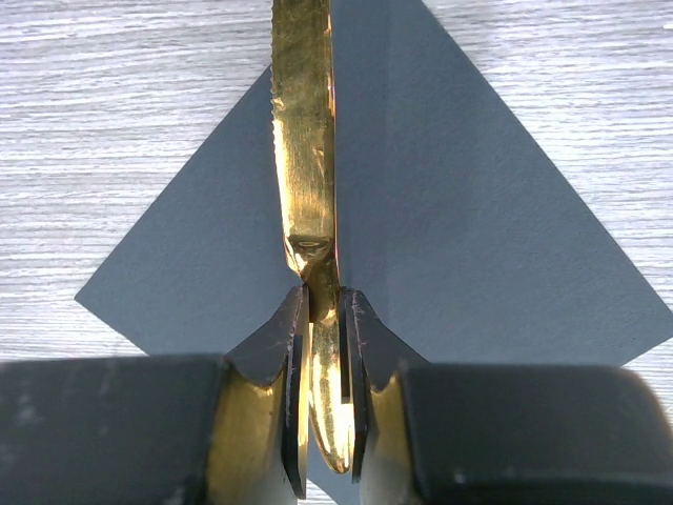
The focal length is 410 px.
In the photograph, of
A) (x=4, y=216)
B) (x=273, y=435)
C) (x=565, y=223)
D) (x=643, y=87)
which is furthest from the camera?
(x=4, y=216)

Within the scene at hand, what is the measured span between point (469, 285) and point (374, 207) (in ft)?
0.178

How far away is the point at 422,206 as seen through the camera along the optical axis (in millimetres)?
167

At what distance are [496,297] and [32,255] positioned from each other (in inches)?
8.47

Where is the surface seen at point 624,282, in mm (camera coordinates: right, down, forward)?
(120, 13, 172)

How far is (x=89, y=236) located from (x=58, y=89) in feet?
0.203

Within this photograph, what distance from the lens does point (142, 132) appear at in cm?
16.5

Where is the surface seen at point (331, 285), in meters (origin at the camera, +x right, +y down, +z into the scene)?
(-0.002, 0.012, 0.142)

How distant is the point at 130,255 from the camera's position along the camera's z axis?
18.8 centimetres

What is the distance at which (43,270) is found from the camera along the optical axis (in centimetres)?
19.5

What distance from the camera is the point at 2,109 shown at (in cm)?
16.6

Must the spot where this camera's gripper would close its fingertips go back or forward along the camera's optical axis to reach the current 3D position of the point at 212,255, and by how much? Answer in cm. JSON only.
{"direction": "forward", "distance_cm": 3.4}

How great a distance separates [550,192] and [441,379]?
150 millimetres

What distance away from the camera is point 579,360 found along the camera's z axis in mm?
188

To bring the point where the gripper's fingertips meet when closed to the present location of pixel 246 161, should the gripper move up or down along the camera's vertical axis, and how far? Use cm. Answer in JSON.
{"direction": "up", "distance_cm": 5.4}

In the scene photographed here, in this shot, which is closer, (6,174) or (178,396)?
(178,396)

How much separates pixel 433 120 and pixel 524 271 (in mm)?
75

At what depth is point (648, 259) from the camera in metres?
0.167

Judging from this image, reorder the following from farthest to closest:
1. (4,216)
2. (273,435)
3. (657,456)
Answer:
(4,216), (273,435), (657,456)

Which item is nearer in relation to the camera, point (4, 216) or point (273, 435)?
point (273, 435)

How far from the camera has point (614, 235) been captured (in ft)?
0.539

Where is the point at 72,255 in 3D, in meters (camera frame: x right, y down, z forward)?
(-0.124, 0.001, 0.190)

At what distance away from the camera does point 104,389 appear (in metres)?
0.033

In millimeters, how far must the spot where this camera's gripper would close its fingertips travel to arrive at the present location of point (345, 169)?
53

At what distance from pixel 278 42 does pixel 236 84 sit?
4.7 centimetres

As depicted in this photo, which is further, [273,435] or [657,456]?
[273,435]

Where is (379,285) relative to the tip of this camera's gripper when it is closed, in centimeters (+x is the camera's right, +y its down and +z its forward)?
(2.1, -0.3, 3.3)
